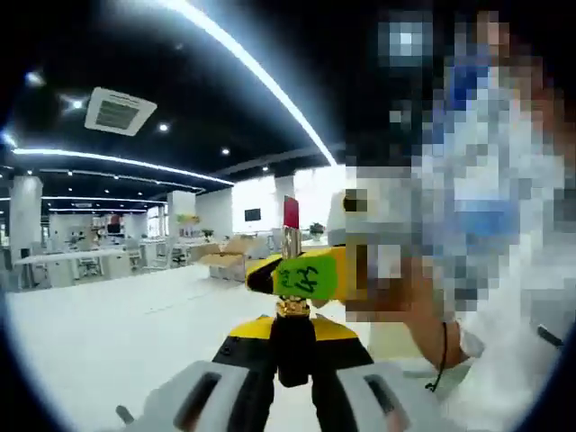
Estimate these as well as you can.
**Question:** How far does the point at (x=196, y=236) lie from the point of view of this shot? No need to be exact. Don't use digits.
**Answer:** Five hundred two centimetres

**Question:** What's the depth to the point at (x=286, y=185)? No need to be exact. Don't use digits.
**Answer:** Six hundred one centimetres

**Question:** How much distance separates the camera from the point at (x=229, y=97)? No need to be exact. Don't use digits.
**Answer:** Two hundred thirty-five centimetres

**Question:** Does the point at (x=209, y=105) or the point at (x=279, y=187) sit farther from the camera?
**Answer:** The point at (x=279, y=187)

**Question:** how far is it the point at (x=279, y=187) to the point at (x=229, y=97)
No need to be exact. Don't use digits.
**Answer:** Three hundred eighty-six centimetres

